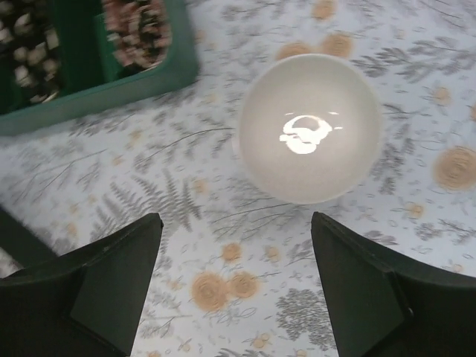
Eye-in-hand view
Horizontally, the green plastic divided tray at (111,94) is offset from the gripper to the left.
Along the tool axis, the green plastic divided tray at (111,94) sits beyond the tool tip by 159mm.
